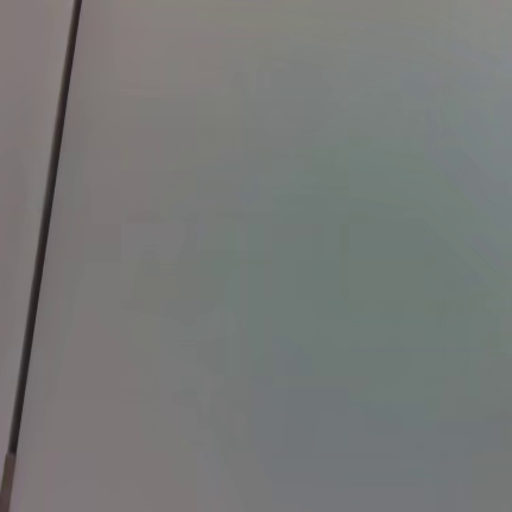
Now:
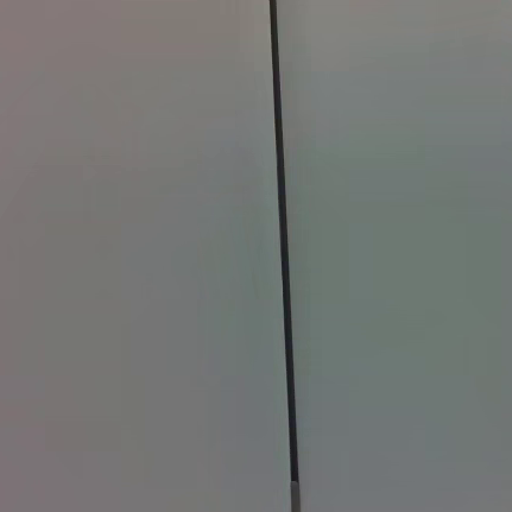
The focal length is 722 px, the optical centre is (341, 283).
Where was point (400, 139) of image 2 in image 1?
[194, 120]
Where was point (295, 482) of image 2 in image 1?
[11, 455]
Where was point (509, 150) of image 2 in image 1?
[300, 153]
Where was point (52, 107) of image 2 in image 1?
out of view
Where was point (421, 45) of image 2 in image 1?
[231, 31]
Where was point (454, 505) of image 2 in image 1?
[180, 497]
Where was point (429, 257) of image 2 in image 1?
[202, 243]
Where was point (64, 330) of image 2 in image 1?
out of view
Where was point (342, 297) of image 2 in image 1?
[101, 269]
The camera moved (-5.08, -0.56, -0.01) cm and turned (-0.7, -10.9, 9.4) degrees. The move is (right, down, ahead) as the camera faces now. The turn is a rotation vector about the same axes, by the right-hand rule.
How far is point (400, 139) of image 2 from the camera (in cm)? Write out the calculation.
In image 1: (194, 120)
Lens distortion: small
Corrected for the turn = (194, 120) rotated by (0.7, 10.9, -9.4) degrees = (308, 129)
Disparity in x = 308 - 400 = -92 px
Pixels from centre = 308 - 341 = -33 px
Depth = (focal length * move right - pixels from centre * move ahead) / disparity = (722 * (-5.08) - (-33) * (-0.01)) / (-92) = (-3667.76 - 0.33) / (-92) = -3668.09 / (-92) = 39.9 cm
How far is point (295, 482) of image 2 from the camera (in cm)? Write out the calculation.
In image 1: (11, 455)
Lens distortion: small
Corrected for the turn = (11, 455) rotated by (0.7, 10.9, -9.4) degrees = (195, 473)
Disparity in x = 195 - 295 = -100 px
Pixels from centre = 195 - 341 = -146 px
Depth = (focal length * move right - pixels from centre * move ahead) / disparity = (722 * (-5.08) - (-146) * (-0.01)) / (-100) = (-3667.76 - 1.46) / (-100) = -3669.22 / (-100) = 36.7 cm
